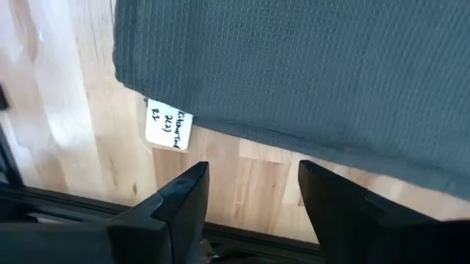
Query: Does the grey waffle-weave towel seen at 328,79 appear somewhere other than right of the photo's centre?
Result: No.
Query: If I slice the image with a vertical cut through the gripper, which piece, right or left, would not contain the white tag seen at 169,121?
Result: Right.
